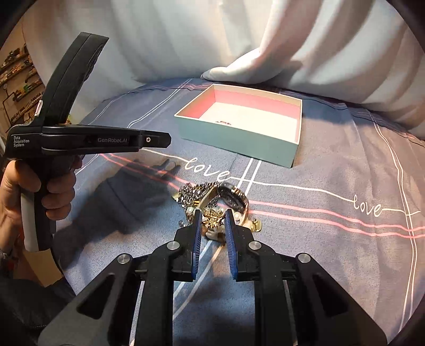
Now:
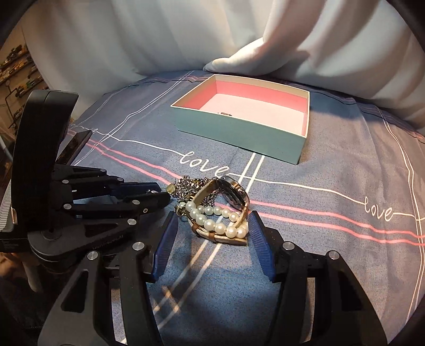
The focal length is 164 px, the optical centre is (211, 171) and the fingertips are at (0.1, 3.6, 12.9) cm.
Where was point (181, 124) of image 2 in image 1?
[184, 132]
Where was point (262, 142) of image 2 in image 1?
[258, 148]
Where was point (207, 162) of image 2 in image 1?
[210, 167]
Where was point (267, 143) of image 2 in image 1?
[263, 149]
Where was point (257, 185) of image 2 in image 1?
[256, 187]
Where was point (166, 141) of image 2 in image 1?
[170, 148]
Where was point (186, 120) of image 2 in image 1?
[189, 129]
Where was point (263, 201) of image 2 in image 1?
[261, 201]
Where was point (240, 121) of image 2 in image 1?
[238, 129]
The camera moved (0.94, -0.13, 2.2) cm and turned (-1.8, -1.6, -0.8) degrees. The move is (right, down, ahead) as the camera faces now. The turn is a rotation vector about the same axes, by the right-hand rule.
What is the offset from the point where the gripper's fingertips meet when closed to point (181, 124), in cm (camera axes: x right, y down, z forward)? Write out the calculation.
Same point in image 1: (184, 132)
Lens distortion: small
With the camera's turn undone = (184, 132) rotated by (1.8, 1.6, 0.8) degrees = (189, 126)
Disparity in x = 189 - 181 = 8 px, too small to triangulate
Depth by eye ≈ 25.2 cm
Right of the camera ≈ -4.9 cm
Down from the camera ≈ -7.6 cm
From the fingertips = (right, down, depth) - fingertips = (-4.9, -7.6, 25.2) - (0.1, 3.6, 12.9) = (-5.0, -11.2, 12.3) cm
Between the fingers? no
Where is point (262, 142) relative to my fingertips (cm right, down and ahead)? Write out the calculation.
Same point in image 1: (258, 148)
Lens distortion: small
With the camera's turn undone = (258, 148) rotated by (1.8, 1.6, 0.8) degrees = (264, 143)
Disparity in x = 264 - 262 = 2 px, too small to triangulate
Depth by eye ≈ 19.9 cm
Right of the camera ≈ 6.4 cm
Down from the camera ≈ -3.7 cm
From the fingertips = (right, down, depth) - fingertips = (6.4, -3.7, 19.9) - (0.1, 3.6, 12.9) = (6.3, -7.3, 7.0) cm
Between the fingers? no
